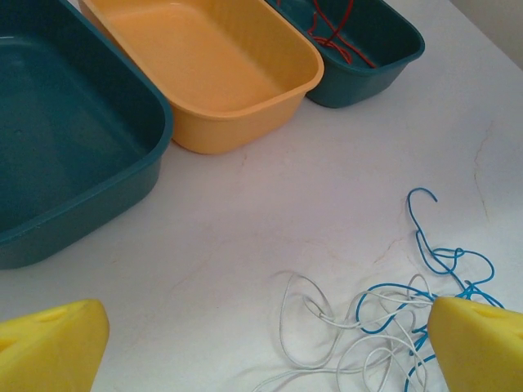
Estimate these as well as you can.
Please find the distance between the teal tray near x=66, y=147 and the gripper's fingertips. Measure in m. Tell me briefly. 0.241 meters, roughly.
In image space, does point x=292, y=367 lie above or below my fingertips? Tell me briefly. Point x=292, y=367 appears below the fingertips in the camera image.
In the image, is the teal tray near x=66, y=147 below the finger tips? No.
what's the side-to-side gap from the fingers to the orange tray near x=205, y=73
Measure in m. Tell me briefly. Should be 0.064 meters left.
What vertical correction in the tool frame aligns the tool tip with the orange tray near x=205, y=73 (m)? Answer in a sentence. Offset is 0.041 meters up.
